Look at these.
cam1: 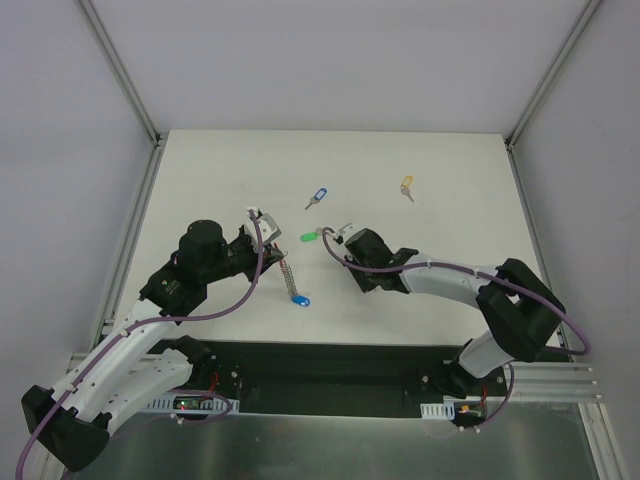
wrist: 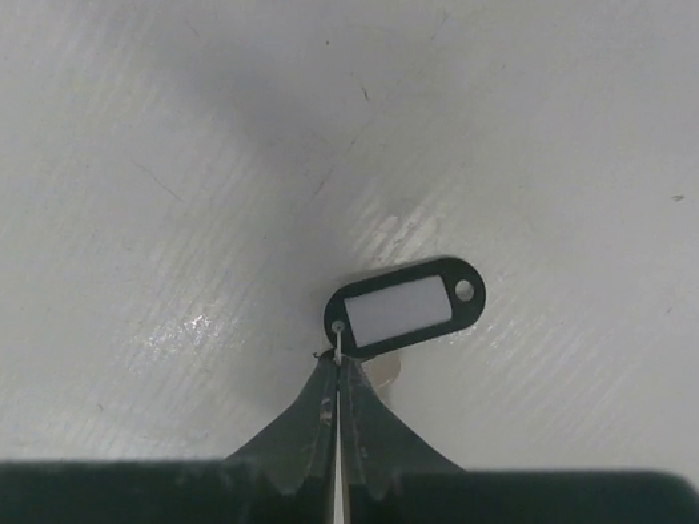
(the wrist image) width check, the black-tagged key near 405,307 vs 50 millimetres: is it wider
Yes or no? No.
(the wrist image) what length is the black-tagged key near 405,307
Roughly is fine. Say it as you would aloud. Forty-nine millimetres.
